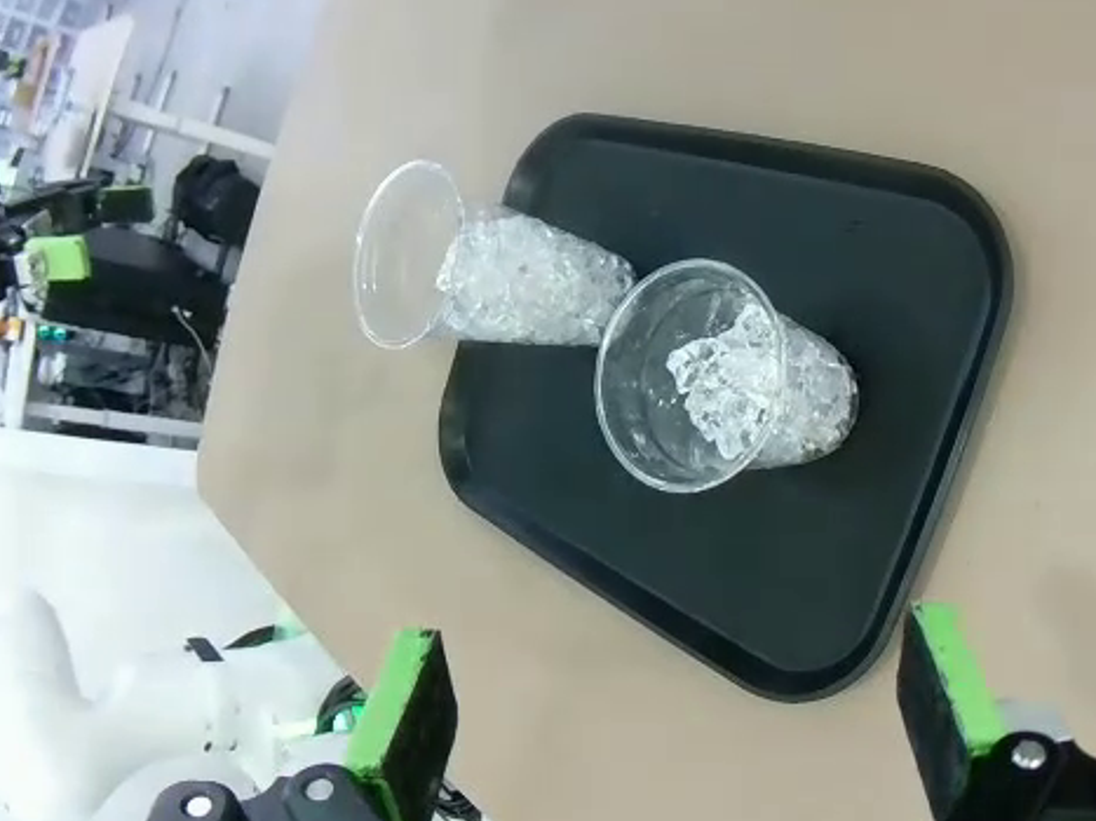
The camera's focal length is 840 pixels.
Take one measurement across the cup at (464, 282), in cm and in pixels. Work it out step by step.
Actual span ~ 13.7 cm
Endpoints: (360, 230), (584, 344)
Span in the image = sqrt((584 - 360)**2 + (344 - 230)**2) = 251 px
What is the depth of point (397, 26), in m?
0.709
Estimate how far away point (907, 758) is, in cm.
34.9
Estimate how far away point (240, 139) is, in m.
2.575
